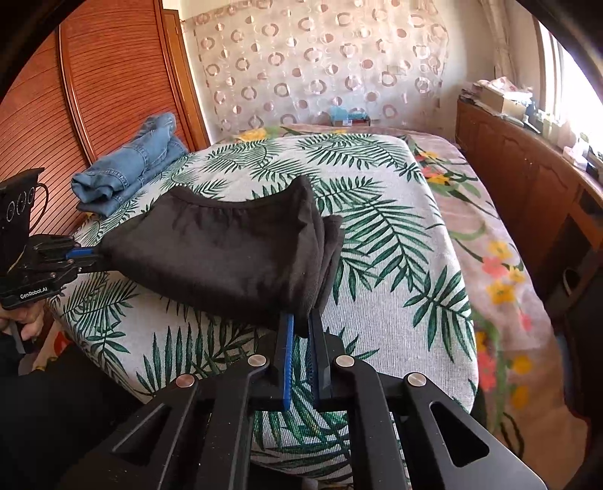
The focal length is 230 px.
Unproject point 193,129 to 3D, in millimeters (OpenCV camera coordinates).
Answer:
(-672, -842, 1225)

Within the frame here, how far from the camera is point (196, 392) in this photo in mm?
64

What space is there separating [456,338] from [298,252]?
0.13m

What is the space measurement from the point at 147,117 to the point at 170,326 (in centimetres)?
123.6

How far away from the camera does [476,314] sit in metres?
0.39

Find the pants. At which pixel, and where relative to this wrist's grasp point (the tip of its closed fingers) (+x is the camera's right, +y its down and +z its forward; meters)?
(225,256), offset (-0.059, -0.041, 0.051)

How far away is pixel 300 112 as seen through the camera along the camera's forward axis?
1802mm

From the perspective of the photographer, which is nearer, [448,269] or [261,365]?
[261,365]

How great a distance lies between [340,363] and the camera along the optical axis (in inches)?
3.05

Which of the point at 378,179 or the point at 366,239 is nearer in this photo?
the point at 366,239

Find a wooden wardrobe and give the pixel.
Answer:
(94, 94)

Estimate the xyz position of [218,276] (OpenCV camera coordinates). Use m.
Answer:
(-0.058, 0.010, 0.162)

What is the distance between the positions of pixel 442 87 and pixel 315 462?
227.4cm

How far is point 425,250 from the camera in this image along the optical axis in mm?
190

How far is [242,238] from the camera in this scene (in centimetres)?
19.6

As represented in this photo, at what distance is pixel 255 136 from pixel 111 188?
1.10 m

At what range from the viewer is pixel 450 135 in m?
1.56

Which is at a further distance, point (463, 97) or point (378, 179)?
point (463, 97)

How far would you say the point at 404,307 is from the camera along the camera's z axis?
157mm

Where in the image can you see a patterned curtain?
(320, 63)
